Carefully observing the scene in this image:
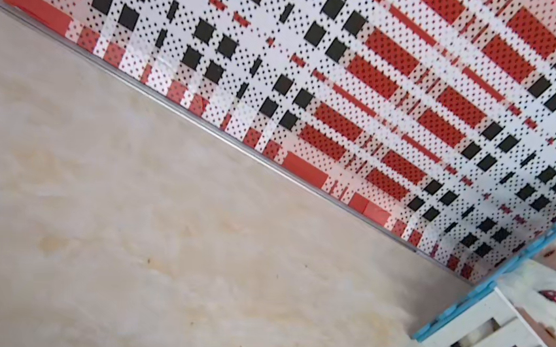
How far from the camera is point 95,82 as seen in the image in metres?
0.472

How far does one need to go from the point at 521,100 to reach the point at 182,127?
41.2 centimetres

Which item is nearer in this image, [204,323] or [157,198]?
[204,323]

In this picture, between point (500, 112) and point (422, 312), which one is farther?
point (500, 112)

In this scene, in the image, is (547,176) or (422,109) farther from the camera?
(547,176)

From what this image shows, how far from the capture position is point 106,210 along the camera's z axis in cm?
35.6

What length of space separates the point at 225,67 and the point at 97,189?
0.251 metres

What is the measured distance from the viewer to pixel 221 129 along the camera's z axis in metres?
0.591

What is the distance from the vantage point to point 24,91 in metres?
0.403

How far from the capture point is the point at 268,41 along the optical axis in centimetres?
54.5

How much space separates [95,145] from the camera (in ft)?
1.323

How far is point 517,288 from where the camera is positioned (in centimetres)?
50.4

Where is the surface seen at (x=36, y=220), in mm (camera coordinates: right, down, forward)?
(-174, 33, 313)

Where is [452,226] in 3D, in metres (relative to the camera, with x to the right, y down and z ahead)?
(0.265, 0.079, 0.674)

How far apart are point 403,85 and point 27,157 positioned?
0.421m

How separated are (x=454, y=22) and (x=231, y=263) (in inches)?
14.01

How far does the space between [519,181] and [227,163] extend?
413 mm

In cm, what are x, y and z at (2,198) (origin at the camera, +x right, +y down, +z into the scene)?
(-19.5, 1.8, 31.0)

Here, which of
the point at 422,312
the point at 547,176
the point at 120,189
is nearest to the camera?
the point at 120,189

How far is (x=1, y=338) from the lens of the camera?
242 millimetres

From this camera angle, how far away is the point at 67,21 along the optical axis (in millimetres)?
530

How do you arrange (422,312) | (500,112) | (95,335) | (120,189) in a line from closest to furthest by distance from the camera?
(95,335) → (120,189) → (422,312) → (500,112)

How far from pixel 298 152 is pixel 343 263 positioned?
0.584ft
